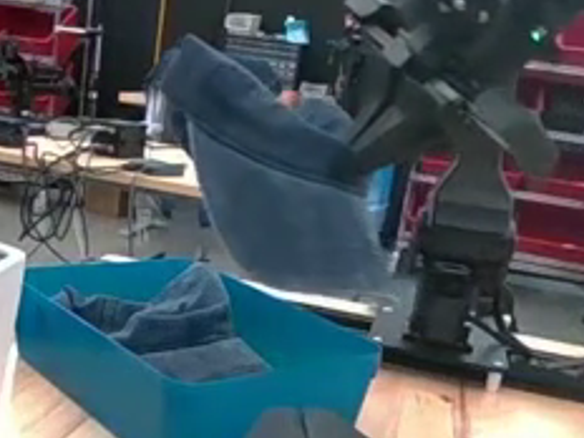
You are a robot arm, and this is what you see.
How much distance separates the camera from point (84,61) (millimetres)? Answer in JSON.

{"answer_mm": 5108}

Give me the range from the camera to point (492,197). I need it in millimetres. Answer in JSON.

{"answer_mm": 728}

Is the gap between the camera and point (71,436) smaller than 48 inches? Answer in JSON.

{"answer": true}

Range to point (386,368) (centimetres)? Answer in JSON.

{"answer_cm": 75.9}

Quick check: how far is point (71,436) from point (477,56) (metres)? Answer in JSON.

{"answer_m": 0.348}

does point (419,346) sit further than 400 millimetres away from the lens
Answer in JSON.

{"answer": true}

